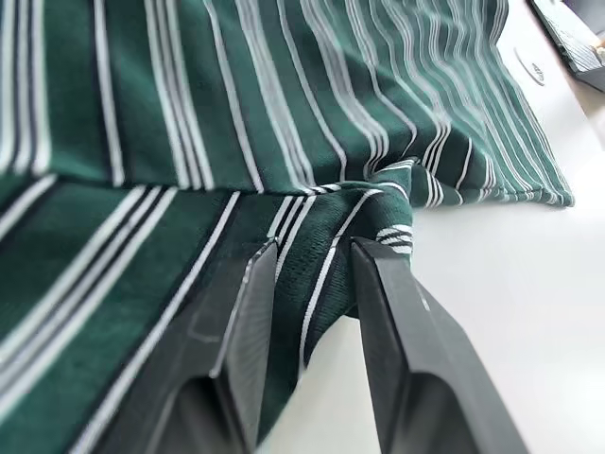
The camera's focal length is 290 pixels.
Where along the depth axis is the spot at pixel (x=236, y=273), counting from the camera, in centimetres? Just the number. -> 7.2
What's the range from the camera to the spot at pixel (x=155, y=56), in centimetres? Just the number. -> 9.6
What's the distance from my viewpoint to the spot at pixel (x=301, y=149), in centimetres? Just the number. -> 12.0
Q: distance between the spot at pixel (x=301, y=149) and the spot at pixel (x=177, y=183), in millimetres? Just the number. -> 52
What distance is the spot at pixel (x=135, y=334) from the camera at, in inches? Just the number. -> 3.3
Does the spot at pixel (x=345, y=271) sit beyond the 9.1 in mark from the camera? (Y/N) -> N
